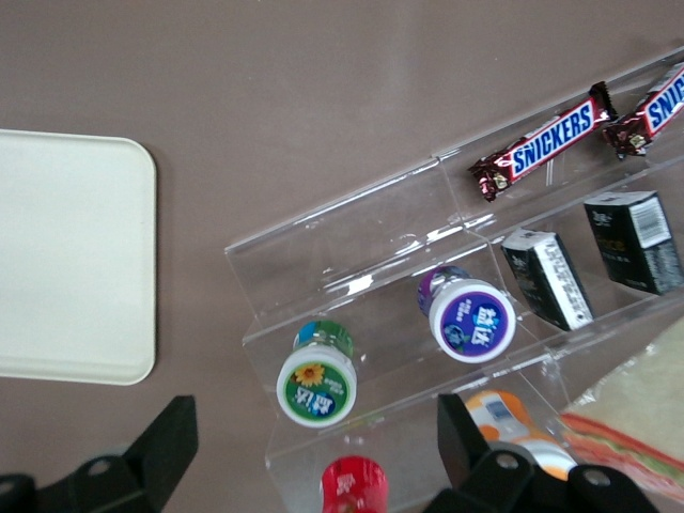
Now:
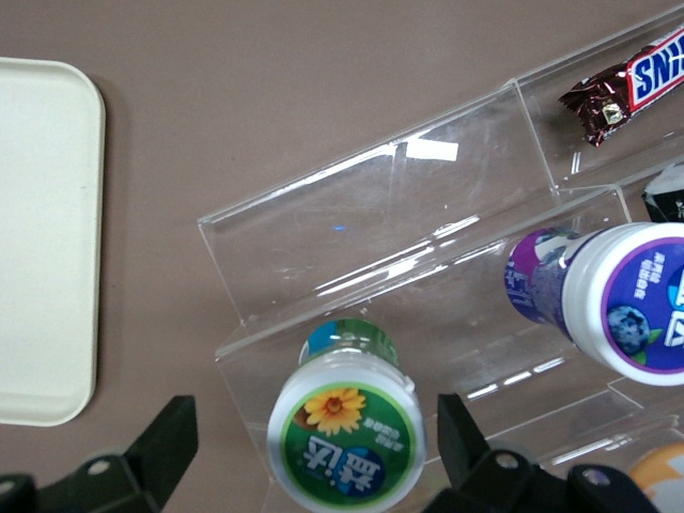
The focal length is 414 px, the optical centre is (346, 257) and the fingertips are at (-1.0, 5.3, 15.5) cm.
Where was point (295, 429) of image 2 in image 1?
[290, 383]
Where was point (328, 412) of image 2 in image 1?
[306, 375]
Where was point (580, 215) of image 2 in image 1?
[465, 256]
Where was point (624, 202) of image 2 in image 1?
[492, 250]
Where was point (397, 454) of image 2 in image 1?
[340, 396]
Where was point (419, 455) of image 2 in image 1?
[351, 396]
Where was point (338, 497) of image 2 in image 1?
[312, 416]
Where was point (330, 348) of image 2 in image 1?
[311, 341]
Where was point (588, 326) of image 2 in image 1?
[435, 334]
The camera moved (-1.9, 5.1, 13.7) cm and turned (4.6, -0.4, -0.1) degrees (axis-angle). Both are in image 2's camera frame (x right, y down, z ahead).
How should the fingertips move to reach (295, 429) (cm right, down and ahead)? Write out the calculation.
In image 1: (290, 383)
Lens distortion: small
Without the rotation = (290, 383) rotated by (-4.6, 0.4, 0.1) degrees = (291, 420)
Shift in y = 420 - 429 = -9 px, too small to triangulate
Depth ≈ 13.9 cm
Right of the camera = (x - centre x) · depth / focal length = (295 - 346) · 13.9 / 414 = -1.7 cm
Down from the camera = (y - centre y) · depth / focal length = (429 - 257) · 13.9 / 414 = 5.8 cm
From the fingertips = (right, down, depth) - fingertips = (-1.7, 5.8, 13.9) - (-1.0, 5.3, 15.5) = (-0.7, 0.5, -1.6) cm
Between the fingers? yes
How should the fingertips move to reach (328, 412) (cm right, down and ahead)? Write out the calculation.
In image 1: (306, 375)
Lens distortion: small
Without the rotation = (306, 375) rotated by (-4.6, 0.4, 0.1) degrees = (308, 412)
Shift in x = 308 - 328 = -20 px
Pixels from centre = 308 - 346 = -38 px
Depth = (focal length · move right - pixels from centre · move ahead) / shift = (414 · (-1.9) - (-38) · 13.7) / (-20) = (-786.6 - (-520.6)) / (-20) = -266 / (-20) = 13.3 cm
Right of the camera = (x - centre x) · depth / focal length = (328 - 346) · 13.3 / 414 = -0.6 cm
Down from the camera = (y - centre y) · depth / focal length = (412 - 257) · 13.3 / 414 = 5.0 cm
From the fingertips = (right, down, depth) - fingertips = (-0.6, 5.0, 13.3) - (-1.0, 5.3, 15.5) = (0.4, -0.3, -2.2) cm
Between the fingers? yes
